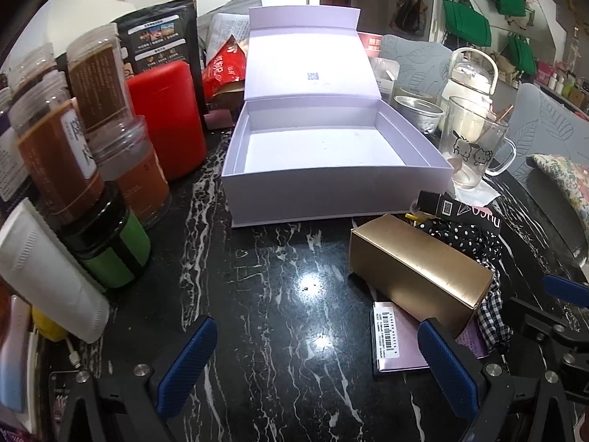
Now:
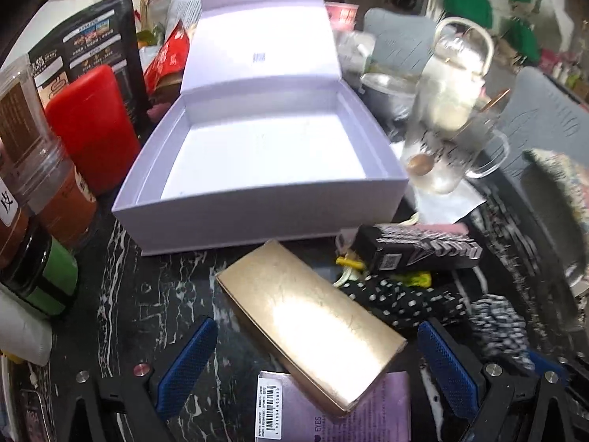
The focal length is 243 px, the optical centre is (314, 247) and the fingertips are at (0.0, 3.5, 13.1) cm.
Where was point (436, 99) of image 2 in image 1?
[464, 115]
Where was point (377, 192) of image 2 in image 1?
[429, 178]
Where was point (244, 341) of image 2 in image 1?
[350, 287]
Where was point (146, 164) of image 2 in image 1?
[236, 149]
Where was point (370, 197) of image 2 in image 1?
[427, 180]
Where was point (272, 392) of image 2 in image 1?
[386, 317]
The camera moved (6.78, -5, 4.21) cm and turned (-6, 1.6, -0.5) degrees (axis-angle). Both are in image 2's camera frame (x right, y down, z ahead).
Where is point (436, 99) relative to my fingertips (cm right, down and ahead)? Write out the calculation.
In image 1: (464, 115)
Lens distortion: too large to triangulate
Depth by eye: about 15.0 cm
Right of the camera: about 9.8 cm
Down from the camera: about -11.9 cm
From the fingertips = (right, down, depth) - fingertips = (9.8, -11.9, 15.0) - (0.0, 3.5, 13.1) = (9.8, -15.4, 1.9) cm
Is that point where the fingertips would close? no
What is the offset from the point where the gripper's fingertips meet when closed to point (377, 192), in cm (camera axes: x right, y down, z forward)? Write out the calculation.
In image 1: (429, 178)
Lens distortion: too large to triangulate
Depth by eye: about 16.1 cm
Right of the camera: about 4.3 cm
Down from the camera: about -3.8 cm
From the fingertips = (right, down, depth) - fingertips = (4.3, -3.8, 16.1) - (0.0, 3.5, 13.1) = (4.3, -7.3, 3.0) cm
Is that point where the fingertips would close? no
